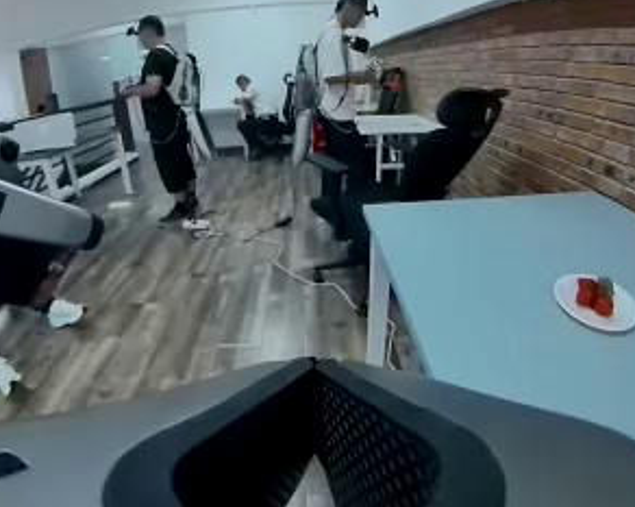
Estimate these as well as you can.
farther item, point [440, 251] vs point [470, 122] ... point [470, 122]
point [492, 360] range from camera ... 0.43 metres
direct distance point [492, 360]–point [392, 122] ... 1.96 metres
depth of point [98, 72] ... 3.82 metres
distance between point [386, 40] and point [98, 72] ... 4.15 metres
lens-to-point [392, 122] distance ... 2.07 metres
point [386, 40] z distance from camera ... 2.65 metres
point [51, 384] z-depth ... 1.20 metres
